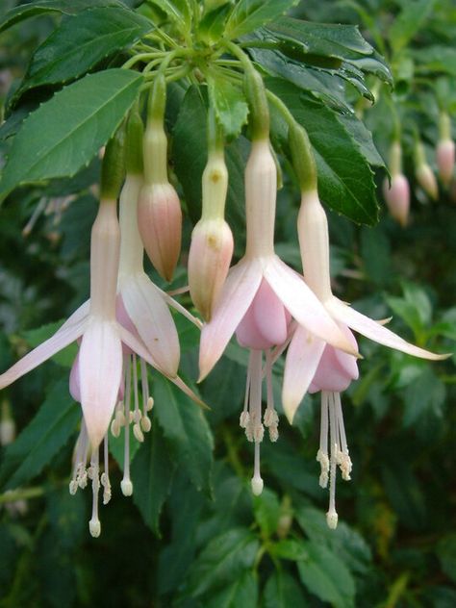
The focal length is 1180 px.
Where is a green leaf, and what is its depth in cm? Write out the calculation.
Position in the image: (332, 156)
Endpoints: (278, 79), (372, 223)
Apparent span = √((372 − 278)² + (223 − 79)²) = 172 px
Actual span ≈ 3.6 cm
Distance from the camera = focal length × actual span / apparent span = 1180 × 3.6 / 172 = 24.7 cm
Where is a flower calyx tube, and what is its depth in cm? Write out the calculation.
Position in the image: (212, 229)
Endpoints: (206, 319), (212, 112)
Apparent span = √((212 − 206)² + (319 − 112)²) = 207 px
Actual span ≈ 4.0 cm
Distance from the camera = focal length × actual span / apparent span = 1180 × 4.0 / 207 = 22.8 cm
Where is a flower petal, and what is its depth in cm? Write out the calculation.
Position in the image: (99, 375)
Endpoints: (95, 447), (102, 319)
Apparent span = √((102 − 95)² + (447 − 319)²) = 128 px
Actual span ≈ 2.5 cm
Distance from the camera = focal length × actual span / apparent span = 1180 × 2.5 / 128 = 23.0 cm
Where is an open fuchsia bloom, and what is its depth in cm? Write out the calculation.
Position in the image: (263, 299)
Endpoints: (257, 493), (266, 138)
Apparent span = √((266 − 257)² + (493 − 138)²) = 355 px
Actual span ≈ 7.0 cm
Distance from the camera = focal length × actual span / apparent span = 1180 × 7.0 / 355 = 23.3 cm
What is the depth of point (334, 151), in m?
0.25
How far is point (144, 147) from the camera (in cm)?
23.9
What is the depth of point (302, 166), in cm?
24.0
